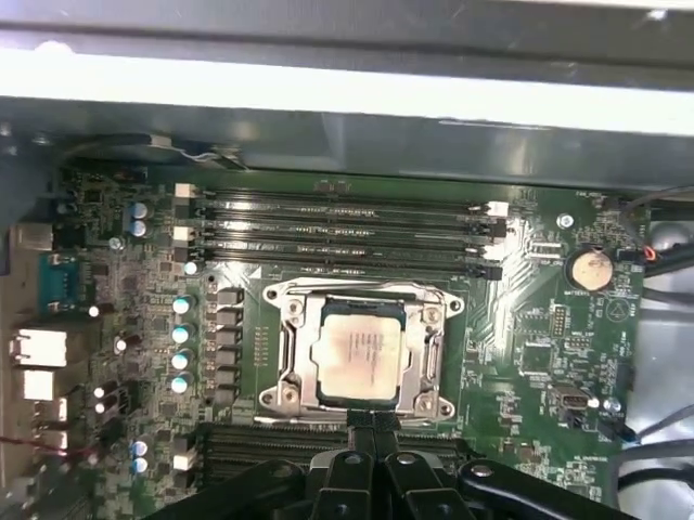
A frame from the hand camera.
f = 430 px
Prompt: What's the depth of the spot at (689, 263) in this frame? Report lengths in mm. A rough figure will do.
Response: 228mm

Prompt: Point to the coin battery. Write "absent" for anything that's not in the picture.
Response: (591, 268)

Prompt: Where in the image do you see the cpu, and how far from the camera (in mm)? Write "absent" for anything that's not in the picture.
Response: (363, 351), 218mm

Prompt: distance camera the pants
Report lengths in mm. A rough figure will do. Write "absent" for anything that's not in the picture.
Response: absent

